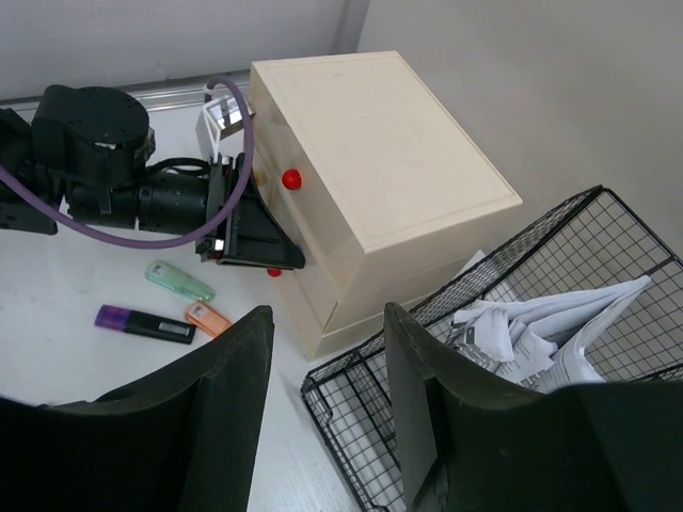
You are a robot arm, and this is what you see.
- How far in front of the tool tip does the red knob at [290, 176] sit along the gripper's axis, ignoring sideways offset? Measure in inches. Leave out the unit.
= 8.5
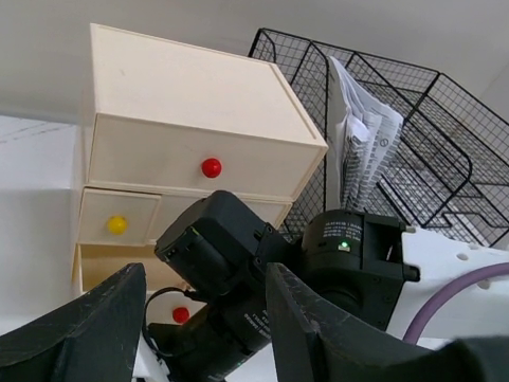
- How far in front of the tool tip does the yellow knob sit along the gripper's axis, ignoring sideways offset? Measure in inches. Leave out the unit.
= 7.1
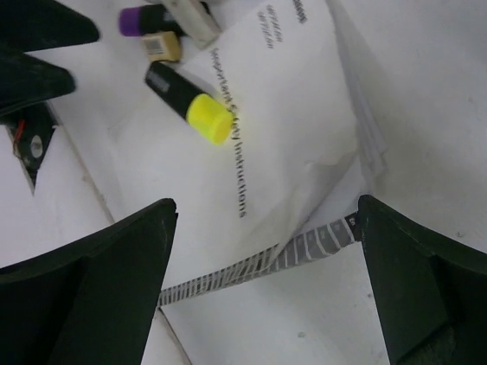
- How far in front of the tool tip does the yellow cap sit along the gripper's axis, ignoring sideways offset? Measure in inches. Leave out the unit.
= 4.0
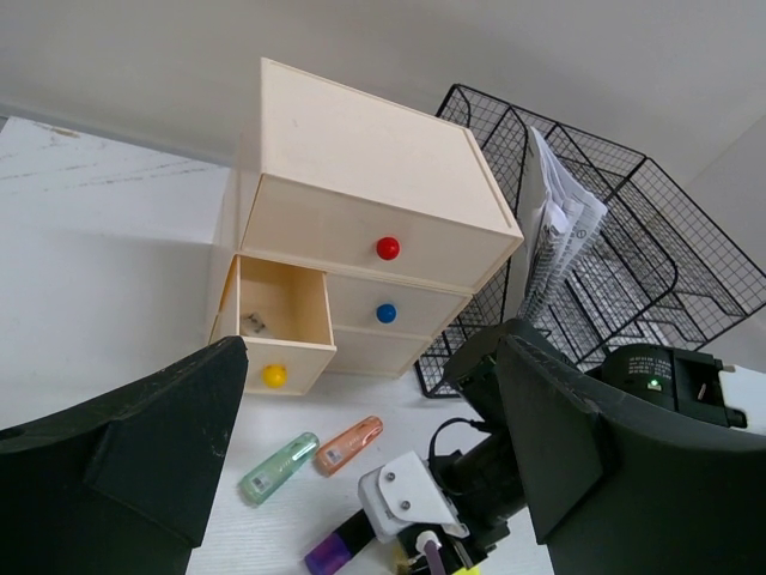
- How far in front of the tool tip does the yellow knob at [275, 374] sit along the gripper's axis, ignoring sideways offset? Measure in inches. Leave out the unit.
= 3.7
